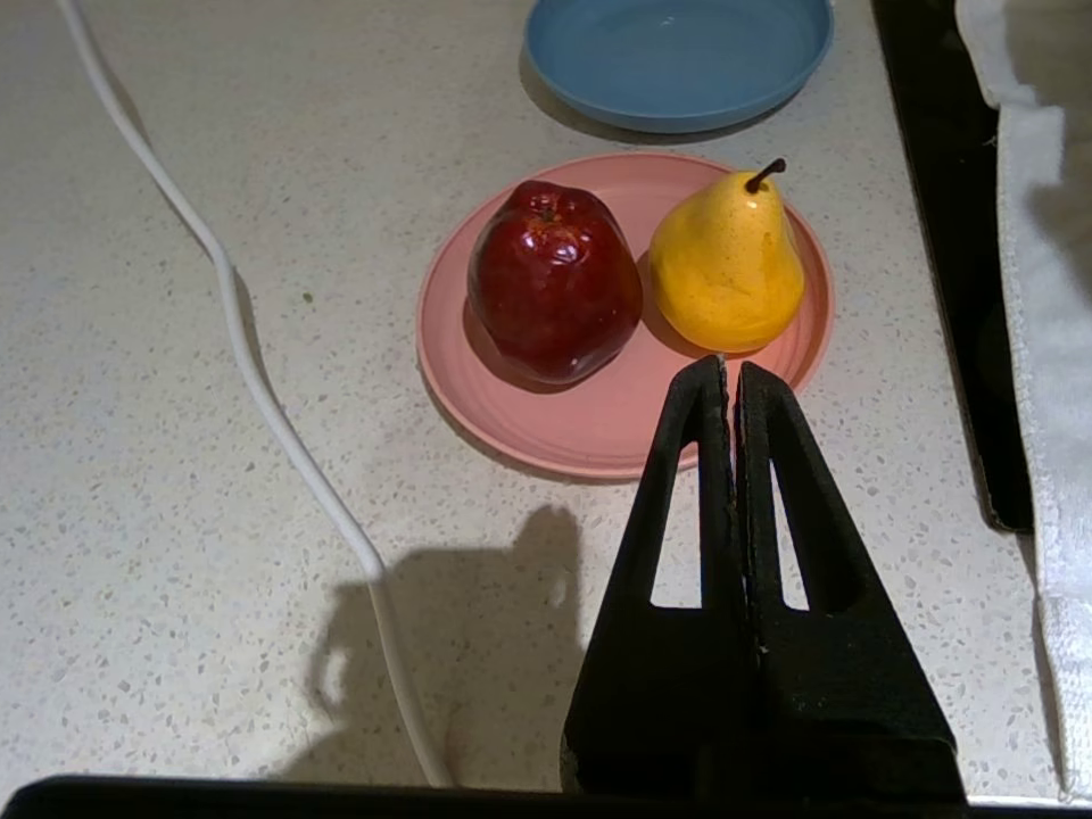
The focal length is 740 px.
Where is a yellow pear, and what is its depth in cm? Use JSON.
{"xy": [726, 266], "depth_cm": 29.8}
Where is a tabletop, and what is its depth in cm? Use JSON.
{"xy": [147, 479], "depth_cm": 33.1}
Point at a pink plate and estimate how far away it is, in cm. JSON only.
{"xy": [602, 428], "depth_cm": 32.8}
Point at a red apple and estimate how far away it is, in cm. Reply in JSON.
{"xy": [553, 281], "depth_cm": 28.2}
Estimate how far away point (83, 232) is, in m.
0.42
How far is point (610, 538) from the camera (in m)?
0.31
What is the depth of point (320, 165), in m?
0.44
